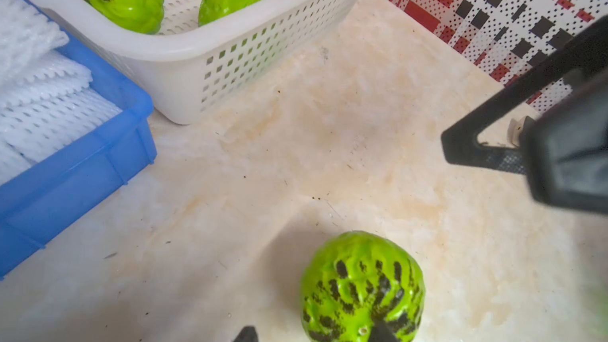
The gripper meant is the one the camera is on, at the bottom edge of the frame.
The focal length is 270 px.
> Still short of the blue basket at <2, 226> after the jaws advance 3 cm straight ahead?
Yes.
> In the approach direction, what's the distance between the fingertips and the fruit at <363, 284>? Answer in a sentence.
Along the gripper's pointing direction, the fruit at <363, 284> lies ahead of the fingertips by 1.6 in.
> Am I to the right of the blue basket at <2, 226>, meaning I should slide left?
Yes.
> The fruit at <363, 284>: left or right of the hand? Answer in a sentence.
Horizontally, the fruit at <363, 284> is offset from the gripper to the right.
